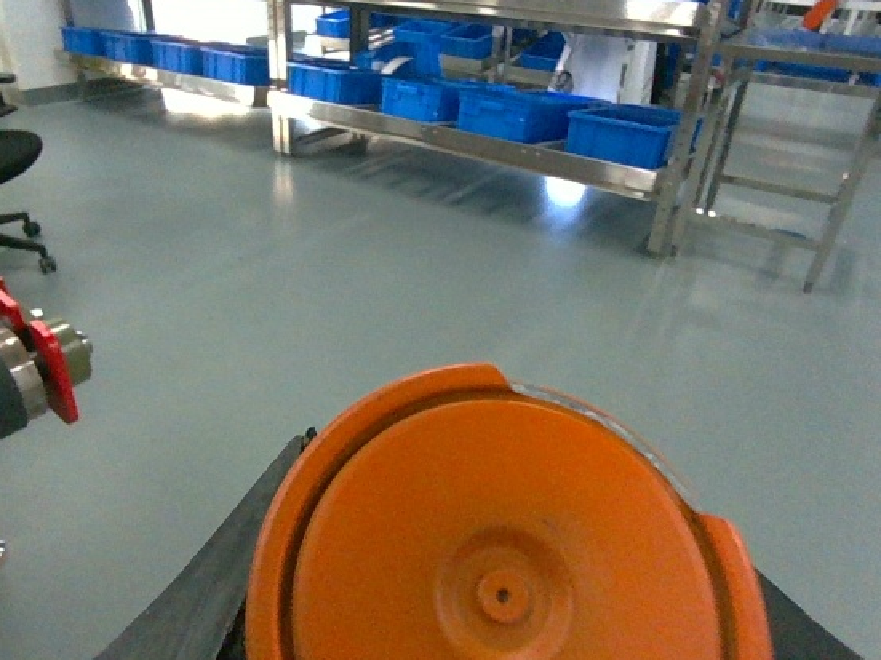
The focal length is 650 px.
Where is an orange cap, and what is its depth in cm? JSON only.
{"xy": [506, 542], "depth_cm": 6.7}
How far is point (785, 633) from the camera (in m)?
0.065
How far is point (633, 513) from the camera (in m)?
0.066
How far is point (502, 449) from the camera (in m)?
0.068
